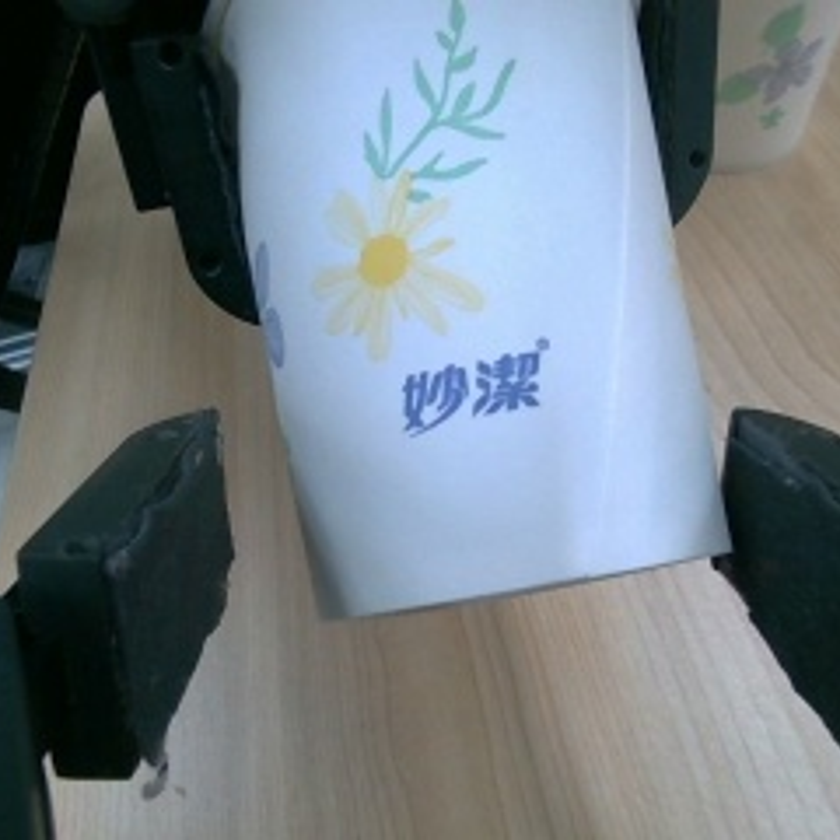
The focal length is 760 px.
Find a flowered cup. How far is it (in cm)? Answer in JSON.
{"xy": [477, 330], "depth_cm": 8.5}
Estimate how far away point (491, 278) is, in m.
0.086
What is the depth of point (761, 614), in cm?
8.7
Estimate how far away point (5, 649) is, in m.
0.062
